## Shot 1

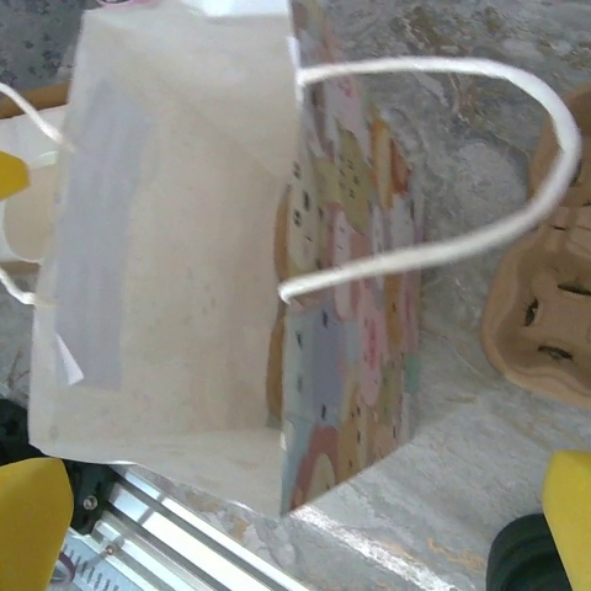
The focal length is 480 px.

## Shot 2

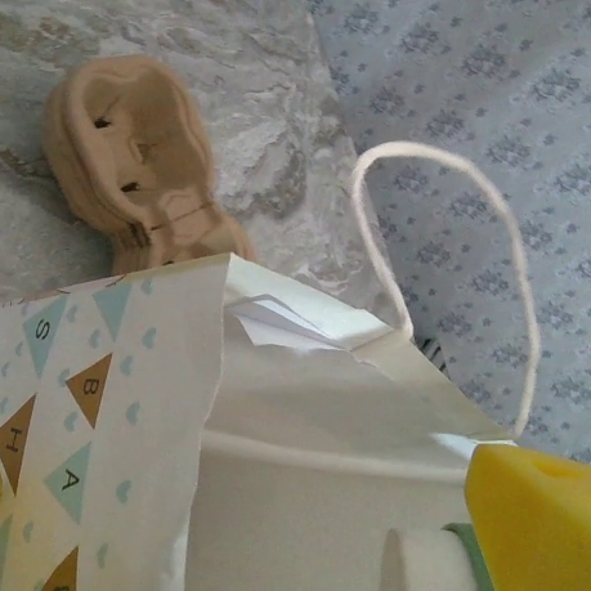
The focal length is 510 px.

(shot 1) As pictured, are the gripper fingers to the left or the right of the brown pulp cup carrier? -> left
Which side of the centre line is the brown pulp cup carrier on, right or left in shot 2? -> left
